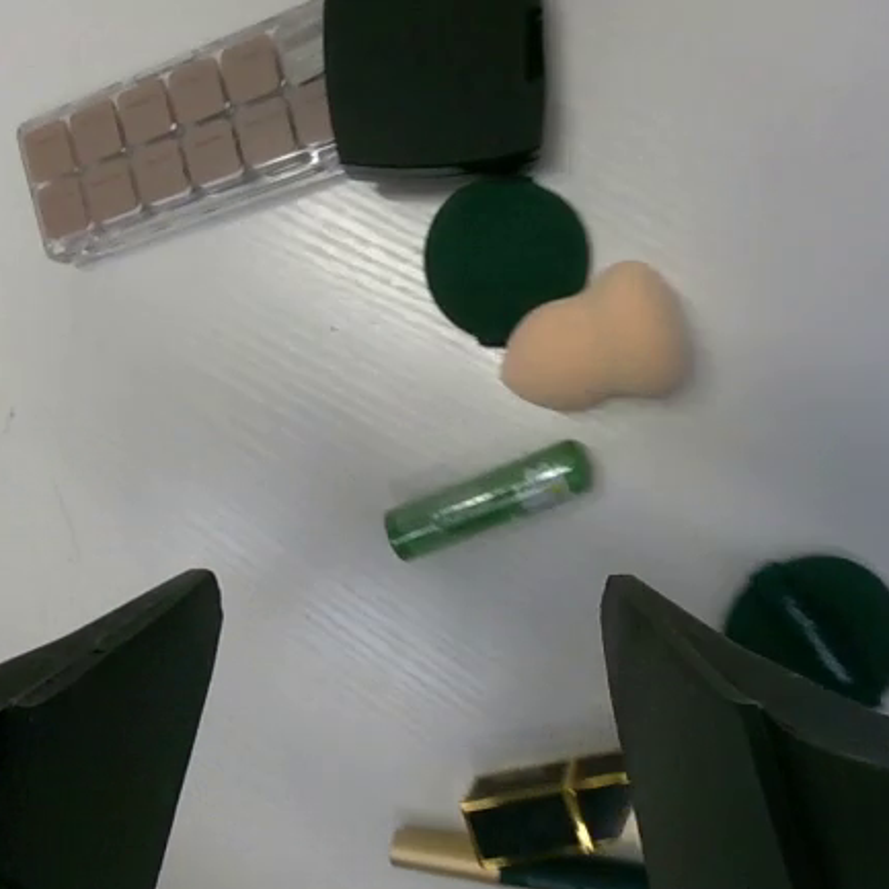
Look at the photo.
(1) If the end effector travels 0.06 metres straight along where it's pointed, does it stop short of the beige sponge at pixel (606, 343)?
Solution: yes
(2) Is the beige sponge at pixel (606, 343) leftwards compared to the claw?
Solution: no
